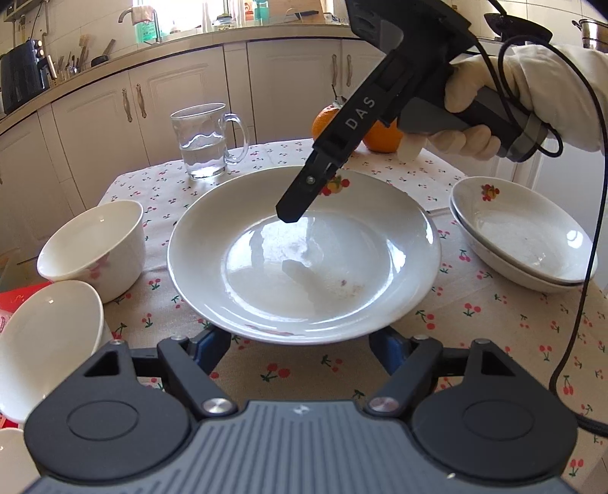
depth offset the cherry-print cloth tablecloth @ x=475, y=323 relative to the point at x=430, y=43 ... 57 mm
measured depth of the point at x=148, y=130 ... 918 mm
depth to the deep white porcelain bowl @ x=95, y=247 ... 224 mm
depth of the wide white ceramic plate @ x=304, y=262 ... 190 mm
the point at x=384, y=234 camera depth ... 196 mm
